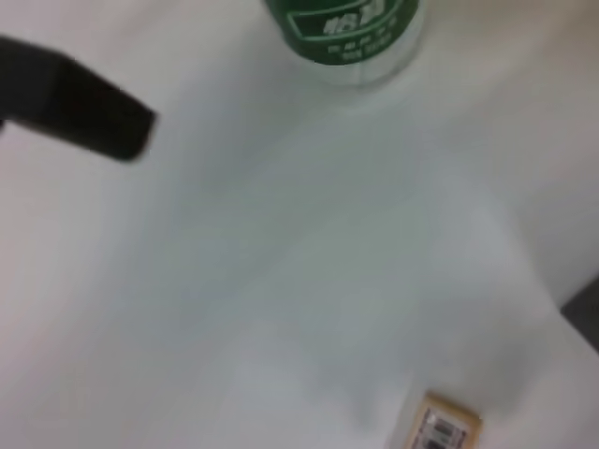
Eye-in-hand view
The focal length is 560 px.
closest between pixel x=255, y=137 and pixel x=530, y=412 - pixel x=530, y=412
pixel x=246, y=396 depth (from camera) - 23.8 centimetres
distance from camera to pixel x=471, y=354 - 21.7 centimetres
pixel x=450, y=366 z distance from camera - 21.9 centimetres
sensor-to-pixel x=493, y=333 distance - 21.7 centimetres
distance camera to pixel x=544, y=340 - 21.2 centimetres
